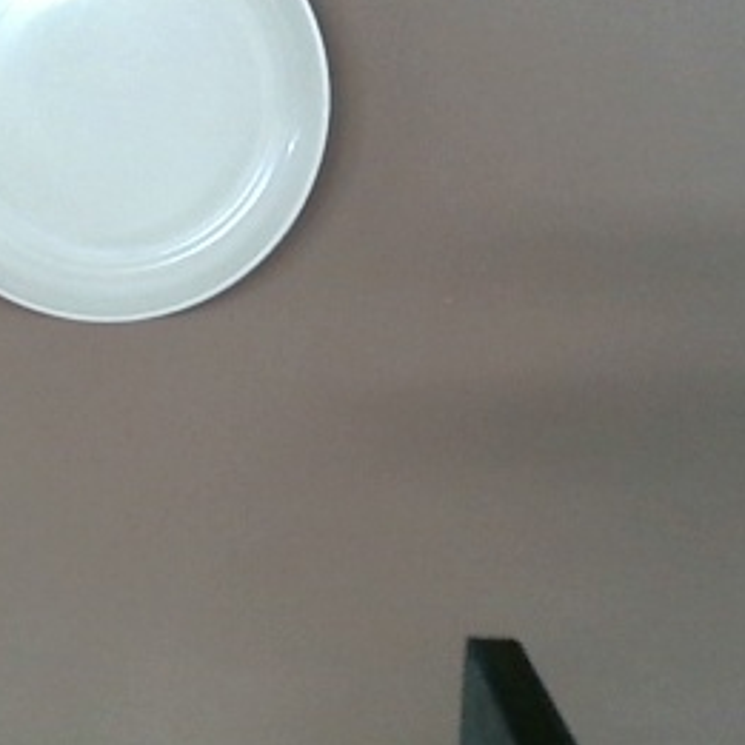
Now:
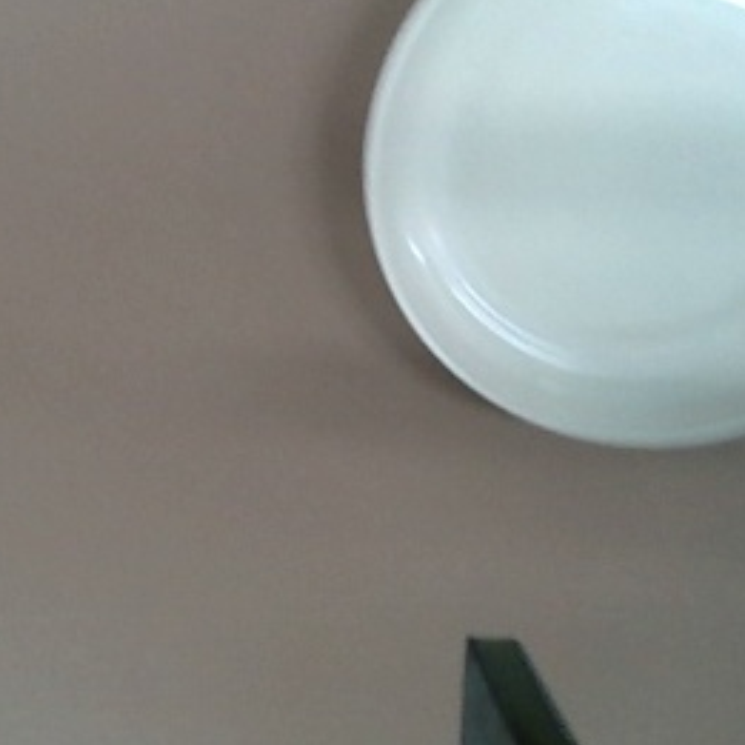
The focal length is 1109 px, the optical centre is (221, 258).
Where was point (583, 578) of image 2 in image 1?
[122, 448]
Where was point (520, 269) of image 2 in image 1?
[24, 197]
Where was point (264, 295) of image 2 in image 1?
out of view
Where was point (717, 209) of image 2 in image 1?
[165, 138]
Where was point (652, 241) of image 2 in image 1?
[120, 166]
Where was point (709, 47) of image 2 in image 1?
[134, 14]
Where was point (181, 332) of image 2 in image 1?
out of view
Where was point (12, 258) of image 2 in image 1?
out of view
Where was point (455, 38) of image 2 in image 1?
out of view
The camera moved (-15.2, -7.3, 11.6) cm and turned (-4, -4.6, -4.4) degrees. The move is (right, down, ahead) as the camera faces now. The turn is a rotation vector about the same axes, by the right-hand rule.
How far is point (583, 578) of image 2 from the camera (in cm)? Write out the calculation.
Match in image 1: (122, 448)
Lens distortion: small
With the camera's turn undone = (122, 448) rotated by (4, 4.6, 4.4) degrees = (201, 364)
Disparity in x = 201 - 583 = -382 px
Pixels from centre = 201 - 221 = -20 px
Depth = (focal length × move right - pixels from centre × move ahead) / disparity = (1109 × (-15.2) - (-20) × 11.6) / (-382) = (-16856.8 - (-232)) / (-382) = -16624.8 / (-382) = 43.5 cm
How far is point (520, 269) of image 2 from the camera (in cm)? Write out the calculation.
Match in image 1: (24, 197)
Lens distortion: small
With the camera's turn undone = (24, 197) rotated by (4, 4.6, 4.4) degrees = (122, 109)
Disparity in x = 122 - 520 = -398 px
Pixels from centre = 122 - 221 = -99 px
Depth = (focal length × move right - pixels from centre × move ahead) / disparity = (1109 × (-15.2) - (-99) × 11.6) / (-398) = (-16856.8 - (-1148.4)) / (-398) = -15708.4 / (-398) = 39.5 cm
